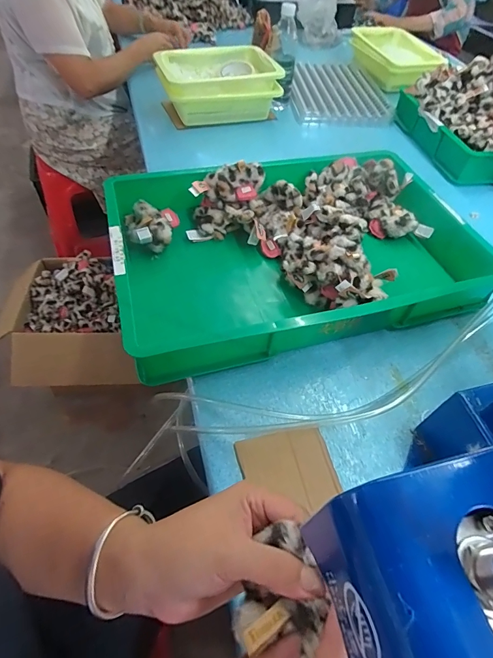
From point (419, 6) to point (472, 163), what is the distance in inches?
61.72

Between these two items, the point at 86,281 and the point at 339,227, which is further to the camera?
the point at 86,281

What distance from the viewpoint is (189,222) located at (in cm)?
66.9

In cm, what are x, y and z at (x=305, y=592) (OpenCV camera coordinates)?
(3.5, 15.5, 23.3)

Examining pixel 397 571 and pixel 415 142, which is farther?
pixel 415 142

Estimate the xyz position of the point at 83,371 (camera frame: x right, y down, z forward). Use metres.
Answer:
(-0.431, 0.109, 1.020)

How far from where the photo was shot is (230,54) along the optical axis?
0.936 m

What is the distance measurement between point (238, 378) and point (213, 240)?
267 millimetres

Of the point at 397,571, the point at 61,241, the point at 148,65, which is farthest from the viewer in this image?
the point at 61,241

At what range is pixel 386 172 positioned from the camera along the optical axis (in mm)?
675

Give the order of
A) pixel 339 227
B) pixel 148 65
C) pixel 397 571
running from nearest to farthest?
pixel 397 571 < pixel 339 227 < pixel 148 65

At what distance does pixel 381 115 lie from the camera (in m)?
0.973

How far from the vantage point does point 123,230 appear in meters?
0.639

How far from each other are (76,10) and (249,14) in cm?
83.2

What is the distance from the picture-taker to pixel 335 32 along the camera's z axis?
1.391m

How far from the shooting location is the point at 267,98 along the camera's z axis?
892mm

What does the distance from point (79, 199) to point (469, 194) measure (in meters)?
1.272

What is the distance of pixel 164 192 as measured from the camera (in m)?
0.648

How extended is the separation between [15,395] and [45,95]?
3.191 ft

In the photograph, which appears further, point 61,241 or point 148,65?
point 61,241

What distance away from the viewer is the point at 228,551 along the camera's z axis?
24.3cm

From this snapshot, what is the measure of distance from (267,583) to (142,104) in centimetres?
108.9

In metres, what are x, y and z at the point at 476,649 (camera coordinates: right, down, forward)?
(0.065, 0.089, 0.110)
